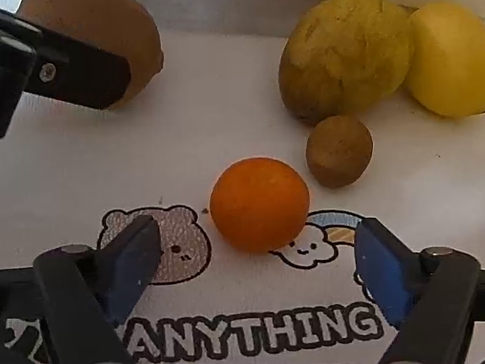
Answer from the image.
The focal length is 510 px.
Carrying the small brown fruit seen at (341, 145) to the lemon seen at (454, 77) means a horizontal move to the right in the frame.
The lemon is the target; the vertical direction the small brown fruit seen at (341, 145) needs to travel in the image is up.
